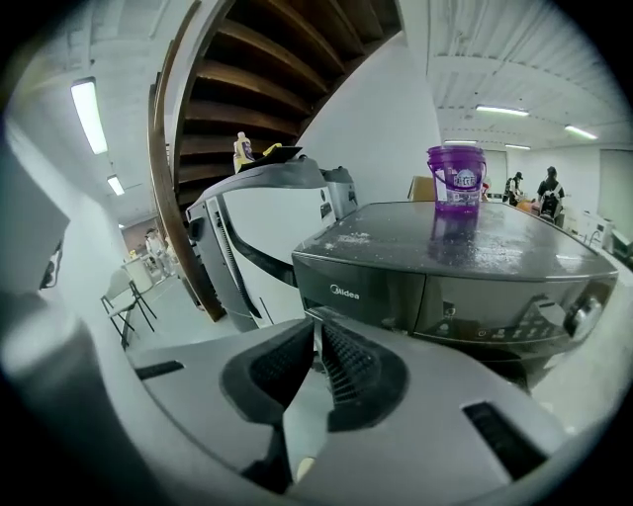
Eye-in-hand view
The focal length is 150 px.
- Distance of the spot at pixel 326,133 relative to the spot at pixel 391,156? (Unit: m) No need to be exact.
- 0.70 meters.
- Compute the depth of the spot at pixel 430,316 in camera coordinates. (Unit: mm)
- 146 millimeters.
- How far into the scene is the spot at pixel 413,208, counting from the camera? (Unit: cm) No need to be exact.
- 44 centimeters.
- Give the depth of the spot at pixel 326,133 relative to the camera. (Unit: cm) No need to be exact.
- 133 centimeters.
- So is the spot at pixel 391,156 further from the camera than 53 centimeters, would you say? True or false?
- True.
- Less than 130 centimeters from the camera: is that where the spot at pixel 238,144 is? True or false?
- True.
